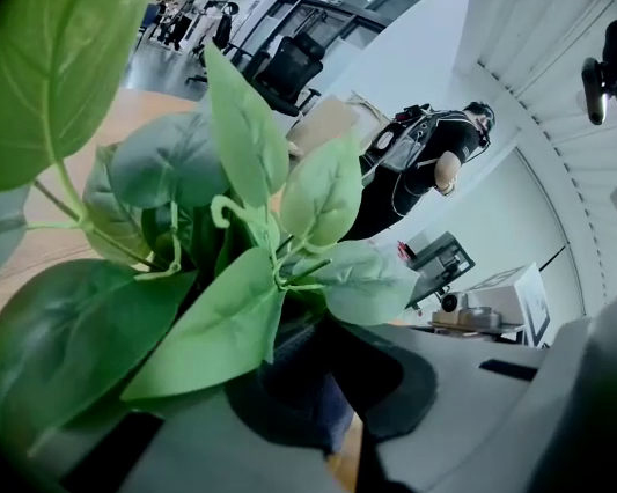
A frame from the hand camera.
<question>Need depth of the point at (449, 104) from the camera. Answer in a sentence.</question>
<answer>The point at (449, 104) sits about 4.5 feet away.</answer>
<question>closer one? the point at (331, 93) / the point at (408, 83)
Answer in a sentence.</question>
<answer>The point at (408, 83) is closest.</answer>
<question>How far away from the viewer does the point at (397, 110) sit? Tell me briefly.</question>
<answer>About 5.6 feet.</answer>
